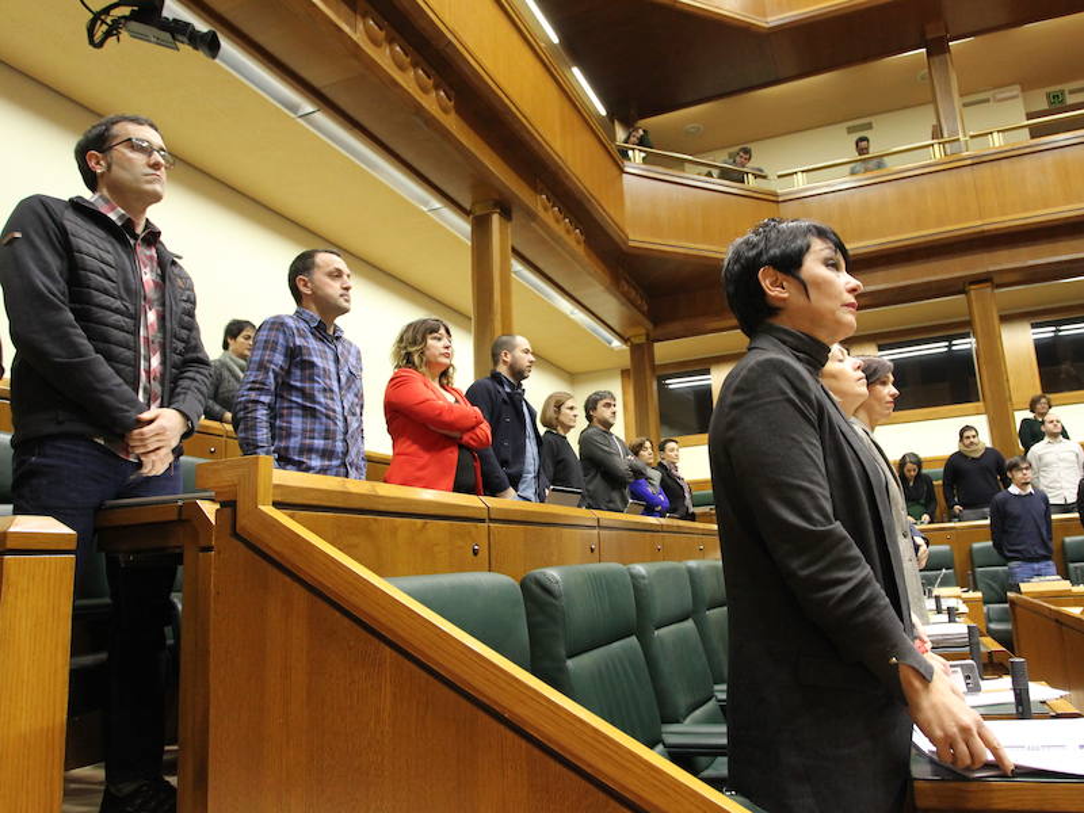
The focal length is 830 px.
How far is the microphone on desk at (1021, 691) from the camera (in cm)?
96.5
